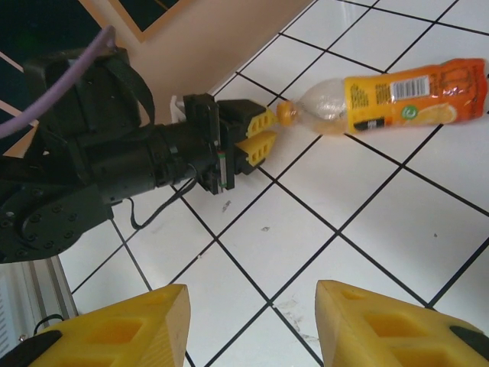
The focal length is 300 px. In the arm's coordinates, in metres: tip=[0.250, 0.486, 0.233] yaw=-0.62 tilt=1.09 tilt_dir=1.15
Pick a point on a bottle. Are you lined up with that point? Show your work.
Bottle: pixel (445, 93)
Going straight down, the gripper lands at: (338, 354)
Gap right in the picture ≈ 0.145 m
Gap up in the picture ≈ 0.207 m
Picture right, in the arm's axes = (cos(yaw), sin(yaw)) = (cos(-0.62), sin(-0.62)) = (0.814, -0.581)
Picture up, in the arm's axes = (-sin(yaw), cos(yaw)) = (0.581, 0.814)
Move = gap right * picture right + gap up * picture up = 0.145 * (0.814, -0.581) + 0.207 * (0.581, 0.814) = (0.238, 0.084) m
Goal = tip + move = (0.250, 0.486) + (0.238, 0.084) = (0.488, 0.570) m
Length of the move = sqrt(0.238^2 + 0.084^2) = 0.252 m
Lined up (within 0.02 m)? 0.252 >= 0.02, so no
